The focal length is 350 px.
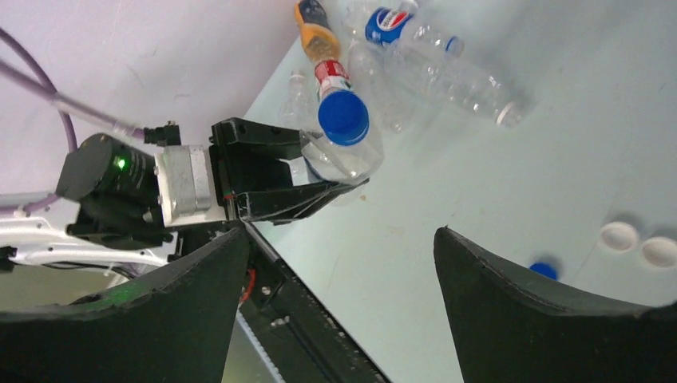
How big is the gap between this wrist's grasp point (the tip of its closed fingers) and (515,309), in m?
0.083

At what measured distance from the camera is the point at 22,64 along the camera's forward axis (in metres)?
0.537

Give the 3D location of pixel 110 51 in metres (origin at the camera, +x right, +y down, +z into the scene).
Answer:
(-0.407, -0.248, 0.598)

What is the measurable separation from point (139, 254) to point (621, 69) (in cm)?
66.1

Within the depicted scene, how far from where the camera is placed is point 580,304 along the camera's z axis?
0.066 m

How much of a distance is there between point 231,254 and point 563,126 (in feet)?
1.446

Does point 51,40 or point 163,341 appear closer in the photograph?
point 163,341

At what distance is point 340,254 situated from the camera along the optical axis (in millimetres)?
531

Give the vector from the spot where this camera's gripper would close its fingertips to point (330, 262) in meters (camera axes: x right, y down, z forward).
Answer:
(-0.016, 0.092, 0.386)

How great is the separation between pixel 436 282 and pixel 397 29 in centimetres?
38.8

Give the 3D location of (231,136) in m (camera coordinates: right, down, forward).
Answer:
(-0.085, -0.043, 0.266)

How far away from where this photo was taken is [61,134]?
616mm

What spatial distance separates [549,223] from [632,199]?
3.22 inches

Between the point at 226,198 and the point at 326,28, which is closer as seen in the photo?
the point at 226,198

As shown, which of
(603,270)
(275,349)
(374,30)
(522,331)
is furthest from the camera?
(374,30)

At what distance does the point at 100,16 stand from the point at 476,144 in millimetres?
635

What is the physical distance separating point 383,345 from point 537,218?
0.824 feet

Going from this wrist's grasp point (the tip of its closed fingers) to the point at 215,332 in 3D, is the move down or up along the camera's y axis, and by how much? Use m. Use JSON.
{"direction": "down", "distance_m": 0.028}

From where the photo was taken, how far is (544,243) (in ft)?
1.287

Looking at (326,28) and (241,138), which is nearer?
(241,138)

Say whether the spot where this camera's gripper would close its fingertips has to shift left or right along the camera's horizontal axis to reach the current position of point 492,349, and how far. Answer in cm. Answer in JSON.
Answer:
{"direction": "right", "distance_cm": 4.0}

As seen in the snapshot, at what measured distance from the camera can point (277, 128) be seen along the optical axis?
296 mm

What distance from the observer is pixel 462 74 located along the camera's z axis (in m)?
0.454

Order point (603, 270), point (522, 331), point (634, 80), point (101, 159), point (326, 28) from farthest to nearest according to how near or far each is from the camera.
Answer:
1. point (326, 28)
2. point (634, 80)
3. point (603, 270)
4. point (101, 159)
5. point (522, 331)

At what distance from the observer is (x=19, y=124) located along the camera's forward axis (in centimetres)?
57.2

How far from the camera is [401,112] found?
1.778 feet

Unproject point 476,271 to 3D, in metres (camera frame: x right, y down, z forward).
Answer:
(0.039, 0.023, 0.099)
